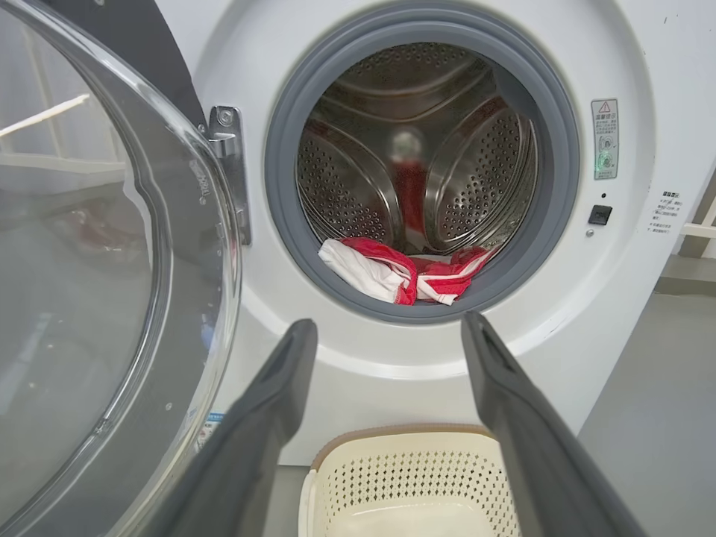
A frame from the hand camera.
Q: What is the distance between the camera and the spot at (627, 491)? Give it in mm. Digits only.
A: 518
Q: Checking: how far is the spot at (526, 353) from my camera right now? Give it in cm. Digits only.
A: 42.4
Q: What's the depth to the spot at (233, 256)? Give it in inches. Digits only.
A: 9.1
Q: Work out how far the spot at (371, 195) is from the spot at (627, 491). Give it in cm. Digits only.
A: 64.5
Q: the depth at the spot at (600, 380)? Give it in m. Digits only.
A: 0.439
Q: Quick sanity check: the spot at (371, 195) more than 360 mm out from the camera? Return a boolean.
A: True
